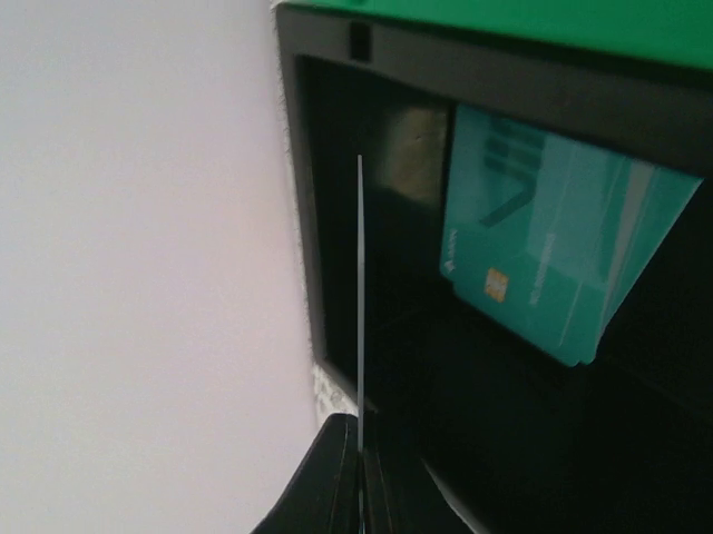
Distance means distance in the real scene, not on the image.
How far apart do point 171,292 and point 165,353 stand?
5.1 cm

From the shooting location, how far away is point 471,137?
14.9 cm

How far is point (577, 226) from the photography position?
134 mm

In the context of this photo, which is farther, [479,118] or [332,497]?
[479,118]

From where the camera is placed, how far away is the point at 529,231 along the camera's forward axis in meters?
0.146

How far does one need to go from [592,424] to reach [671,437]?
0.86 inches

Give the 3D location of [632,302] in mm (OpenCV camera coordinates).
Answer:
(86, 11, 148)

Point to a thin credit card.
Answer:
[360, 289]

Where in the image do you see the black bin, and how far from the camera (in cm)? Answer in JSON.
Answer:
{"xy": [330, 224], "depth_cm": 14.0}

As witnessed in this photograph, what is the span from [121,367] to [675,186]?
12.77 inches

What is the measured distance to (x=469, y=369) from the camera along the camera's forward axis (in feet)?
0.514

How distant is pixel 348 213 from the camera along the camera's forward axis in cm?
14.1

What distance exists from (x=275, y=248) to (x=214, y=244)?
0.160 feet

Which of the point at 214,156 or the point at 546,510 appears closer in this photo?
the point at 546,510

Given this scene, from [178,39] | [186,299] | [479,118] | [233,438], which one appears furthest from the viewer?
[233,438]

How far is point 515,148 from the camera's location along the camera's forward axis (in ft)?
0.457

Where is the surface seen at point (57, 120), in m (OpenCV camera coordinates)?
(-0.146, -0.072, 0.233)

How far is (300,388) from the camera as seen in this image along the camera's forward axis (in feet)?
1.483

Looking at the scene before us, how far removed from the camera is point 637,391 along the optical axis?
149 millimetres
